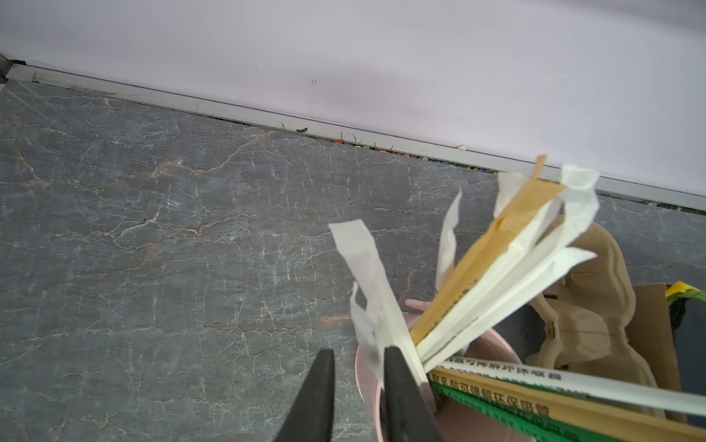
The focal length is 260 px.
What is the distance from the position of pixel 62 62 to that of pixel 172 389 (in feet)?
1.260

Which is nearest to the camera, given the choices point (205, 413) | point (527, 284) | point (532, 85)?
point (527, 284)

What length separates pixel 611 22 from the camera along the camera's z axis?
0.203 metres

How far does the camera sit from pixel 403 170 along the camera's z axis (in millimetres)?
320

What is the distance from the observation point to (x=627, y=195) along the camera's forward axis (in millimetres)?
353

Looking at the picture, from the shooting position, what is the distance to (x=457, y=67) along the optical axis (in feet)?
0.836

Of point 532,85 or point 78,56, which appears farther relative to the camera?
point 78,56

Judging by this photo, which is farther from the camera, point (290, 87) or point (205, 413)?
point (290, 87)

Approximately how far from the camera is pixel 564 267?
106 millimetres

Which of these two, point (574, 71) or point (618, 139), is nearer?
point (574, 71)

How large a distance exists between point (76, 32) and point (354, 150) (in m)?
0.319

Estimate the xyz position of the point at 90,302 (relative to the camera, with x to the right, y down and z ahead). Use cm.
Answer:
(-24.6, 7.0, 24.5)

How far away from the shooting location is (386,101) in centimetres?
30.6

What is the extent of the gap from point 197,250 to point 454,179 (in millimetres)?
303

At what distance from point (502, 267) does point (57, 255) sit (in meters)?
0.377

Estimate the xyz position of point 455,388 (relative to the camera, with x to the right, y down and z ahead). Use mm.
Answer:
(71, 108, 180)

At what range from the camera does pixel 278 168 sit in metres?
0.304

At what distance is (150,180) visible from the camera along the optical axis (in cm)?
28.4

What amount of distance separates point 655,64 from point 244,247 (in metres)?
0.417

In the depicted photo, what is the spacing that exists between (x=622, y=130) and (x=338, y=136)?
0.335 metres

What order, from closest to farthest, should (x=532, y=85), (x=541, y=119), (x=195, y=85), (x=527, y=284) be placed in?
(x=527, y=284), (x=532, y=85), (x=541, y=119), (x=195, y=85)

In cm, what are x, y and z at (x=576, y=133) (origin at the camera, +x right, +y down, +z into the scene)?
(27.1, -10.0, 30.9)

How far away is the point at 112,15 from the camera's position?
25.3 centimetres
